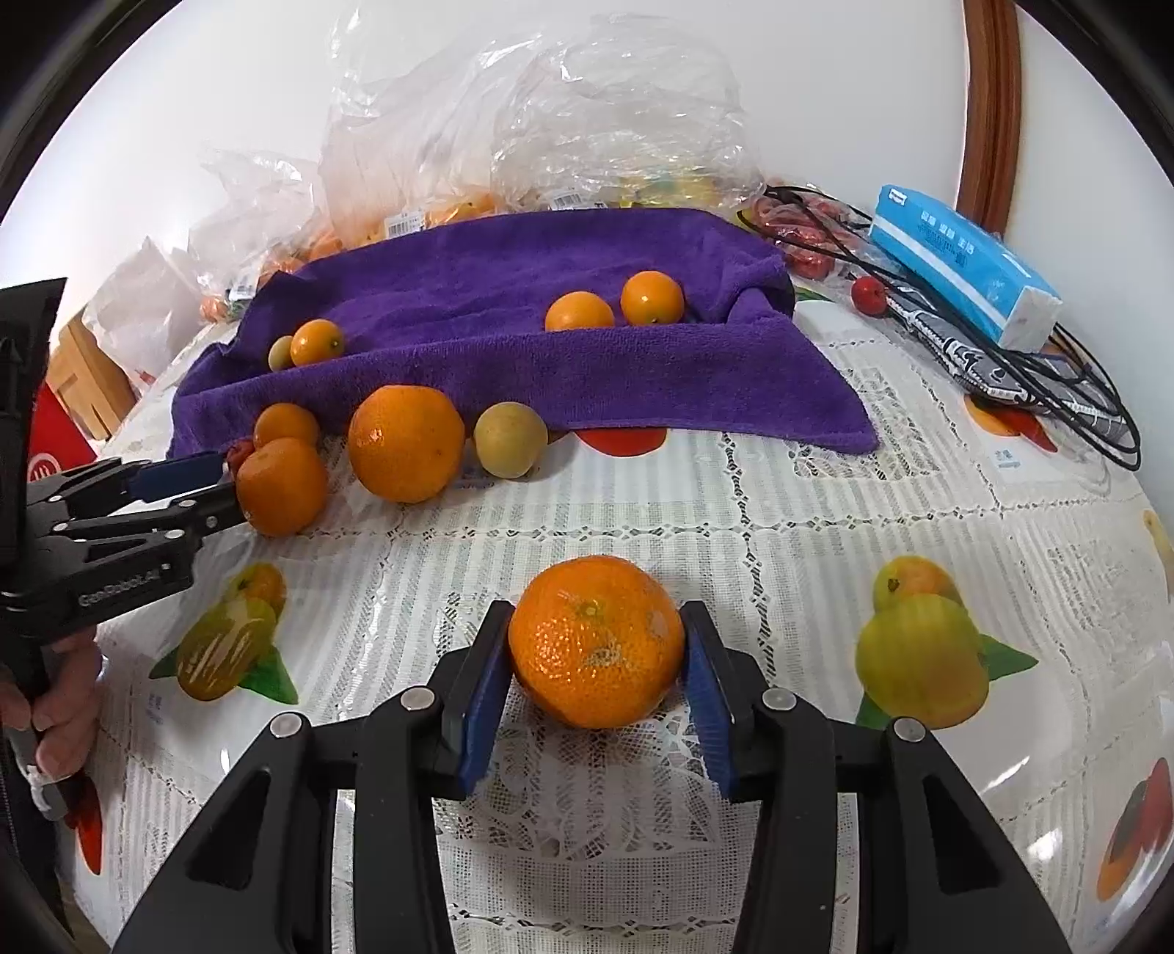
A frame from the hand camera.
A scan reads the image's pixels row by row starting from the bottom. Which does it reach first, the yellow fruit at x=511, y=432 or the round orange citrus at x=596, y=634? Answer in JSON.
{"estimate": "the round orange citrus"}

A caption banner slides in from one edge of the photo. From which edge, bottom or top, must it come to cover the round orange citrus before the yellow fruit at x=511, y=432? Answer in JSON.
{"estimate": "bottom"}

